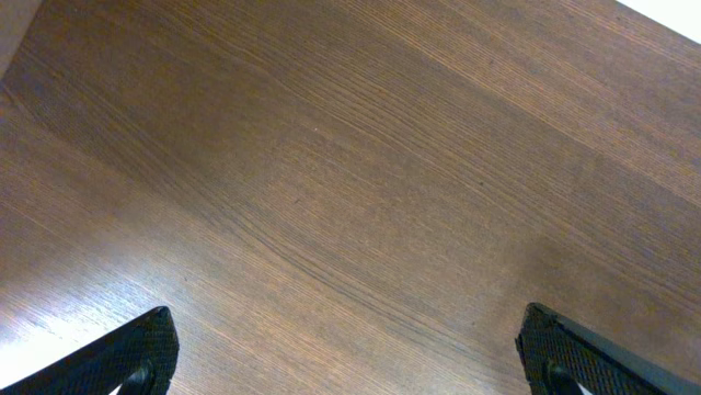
the spot at [432, 153] depth value = 384 mm
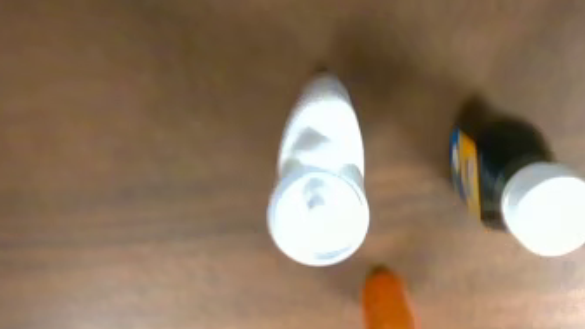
the spot at [383, 23] depth value = 286 mm
